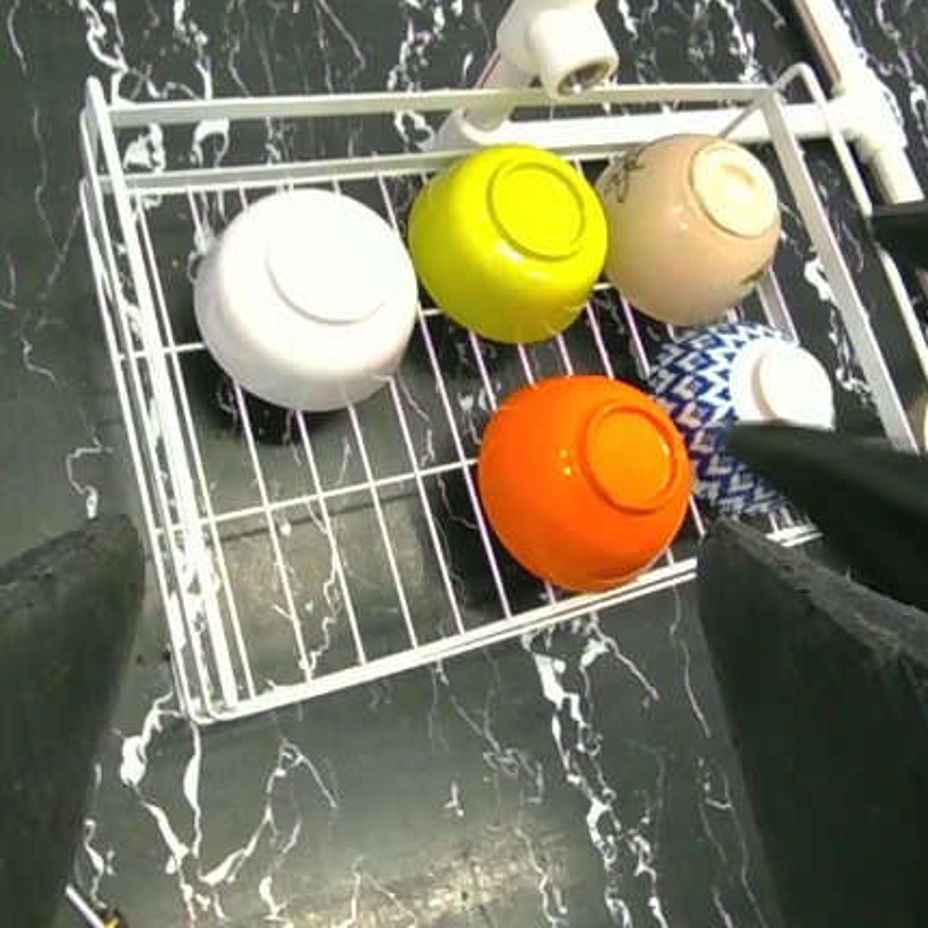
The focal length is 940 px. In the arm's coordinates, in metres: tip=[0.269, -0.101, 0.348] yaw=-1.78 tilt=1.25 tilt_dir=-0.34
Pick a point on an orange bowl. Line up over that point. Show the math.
Orange bowl: pixel (585, 465)
Going straight down, the gripper lands at: (179, 669)
Offset right in the picture ≈ 0.174 m
Offset up in the picture ≈ 0.096 m
Picture right, in the arm's axes = (cos(yaw), sin(yaw)) = (cos(-1.78), sin(-1.78)) = (-0.208, -0.978)
Picture up, in the arm's axes = (-sin(yaw), cos(yaw)) = (0.978, -0.208)
Move = offset right × picture right + offset up × picture up = 0.174 × (-0.208, -0.978) + 0.096 × (0.978, -0.208) = (0.058, -0.190) m
Goal = tip + move = (0.269, -0.101) + (0.058, -0.190) = (0.327, -0.291) m
Length of the move = √(0.058² + (-0.190)²) = 0.199 m
Already lined up (within 0.02 m)? 0.199 ≥ 0.02, so no
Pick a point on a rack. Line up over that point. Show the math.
Rack: pixel (337, 577)
Going straight down, the gripper lands at: (179, 669)
Offset right in the picture ≈ 0.083 m
Offset up in the picture ≈ 0.053 m
Picture right, in the arm's axes = (cos(yaw), sin(yaw)) = (cos(-1.78), sin(-1.78)) = (-0.208, -0.978)
Picture up, in the arm's axes = (-sin(yaw), cos(yaw)) = (0.978, -0.208)
Move = offset right × picture right + offset up × picture up = 0.083 × (-0.208, -0.978) + 0.053 × (0.978, -0.208) = (0.035, -0.092) m
Goal = tip + move = (0.269, -0.101) + (0.035, -0.092) = (0.304, -0.193) m
Length of the move = √(0.035² + (-0.092)²) = 0.098 m
Already lined up (within 0.02 m)? 0.098 ≥ 0.02, so no
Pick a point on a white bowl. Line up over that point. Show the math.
White bowl: pixel (305, 281)
Going straight down, the gripper lands at: (179, 669)
Offset right in the picture ≈ 0.034 m
Offset up in the picture ≈ 0.166 m
Picture right, in the arm's axes = (cos(yaw), sin(yaw)) = (cos(-1.78), sin(-1.78)) = (-0.208, -0.978)
Picture up, in the arm's axes = (-sin(yaw), cos(yaw)) = (0.978, -0.208)
Move = offset right × picture right + offset up × picture up = 0.034 × (-0.208, -0.978) + 0.166 × (0.978, -0.208) = (0.155, -0.068) m
Goal = tip + move = (0.269, -0.101) + (0.155, -0.068) = (0.424, -0.169) m
Length of the move = √(0.155² + (-0.068)²) = 0.169 m
Already lined up (within 0.02 m)? 0.169 ≥ 0.02, so no
